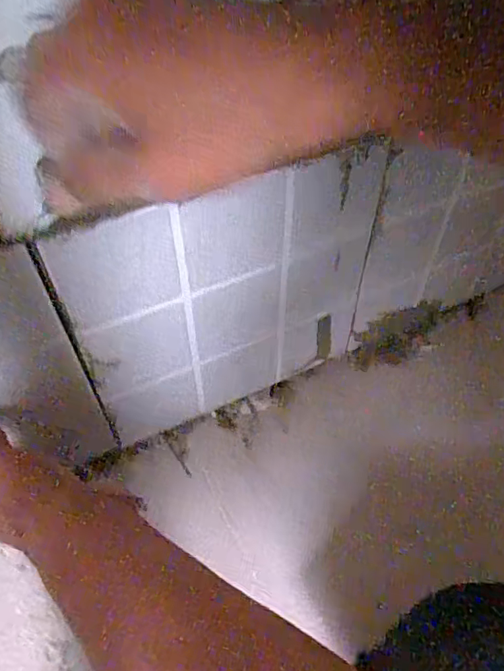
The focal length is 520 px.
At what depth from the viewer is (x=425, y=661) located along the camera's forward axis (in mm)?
340

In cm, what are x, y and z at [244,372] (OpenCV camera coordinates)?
(-0.7, 3.6, 49.4)

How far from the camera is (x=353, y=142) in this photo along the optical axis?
1.129ft

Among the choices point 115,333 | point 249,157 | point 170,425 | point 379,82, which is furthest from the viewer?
point 170,425

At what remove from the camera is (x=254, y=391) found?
52.3cm

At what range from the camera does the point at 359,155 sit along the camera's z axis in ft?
1.168

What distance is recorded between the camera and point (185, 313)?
39.4 centimetres

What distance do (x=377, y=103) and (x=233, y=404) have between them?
310 millimetres

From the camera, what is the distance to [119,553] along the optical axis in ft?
0.922

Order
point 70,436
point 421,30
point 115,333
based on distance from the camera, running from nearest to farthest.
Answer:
point 421,30 < point 115,333 < point 70,436

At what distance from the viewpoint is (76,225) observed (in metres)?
0.301

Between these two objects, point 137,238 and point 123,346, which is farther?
point 123,346

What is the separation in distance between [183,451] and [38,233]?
266 millimetres

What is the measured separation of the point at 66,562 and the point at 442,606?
0.260m

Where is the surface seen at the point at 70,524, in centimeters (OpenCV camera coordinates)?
(-10.2, 10.6, 29.0)

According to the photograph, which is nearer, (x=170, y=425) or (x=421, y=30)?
(x=421, y=30)

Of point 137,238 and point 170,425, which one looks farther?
point 170,425

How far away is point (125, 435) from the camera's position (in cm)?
47.7

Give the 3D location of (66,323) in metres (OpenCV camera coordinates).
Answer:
(-0.125, -0.008, 0.349)

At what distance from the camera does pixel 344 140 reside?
1.117 feet

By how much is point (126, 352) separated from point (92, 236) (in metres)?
0.112
